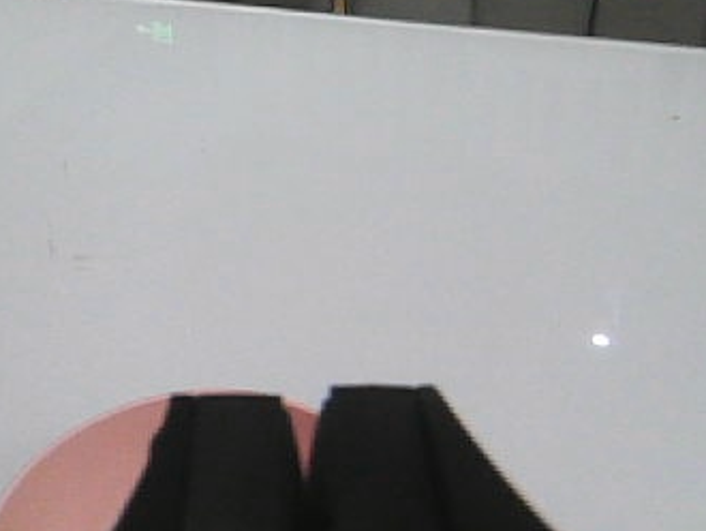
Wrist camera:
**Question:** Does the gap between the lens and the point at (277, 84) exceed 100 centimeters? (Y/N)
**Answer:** N.

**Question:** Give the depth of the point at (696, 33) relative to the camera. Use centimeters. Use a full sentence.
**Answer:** From the viewpoint of this photo, the point at (696, 33) is 103.9 centimeters away.

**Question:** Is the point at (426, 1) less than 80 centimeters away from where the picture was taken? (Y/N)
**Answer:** N.

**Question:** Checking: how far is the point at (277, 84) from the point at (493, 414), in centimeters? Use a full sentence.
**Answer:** The point at (277, 84) and the point at (493, 414) are 36.3 centimeters apart.

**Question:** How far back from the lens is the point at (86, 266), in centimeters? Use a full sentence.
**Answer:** Looking through the camera, the point at (86, 266) is about 55.0 centimeters away.

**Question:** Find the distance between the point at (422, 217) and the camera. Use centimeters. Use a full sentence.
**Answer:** The camera is separated from the point at (422, 217) by 59.9 centimeters.

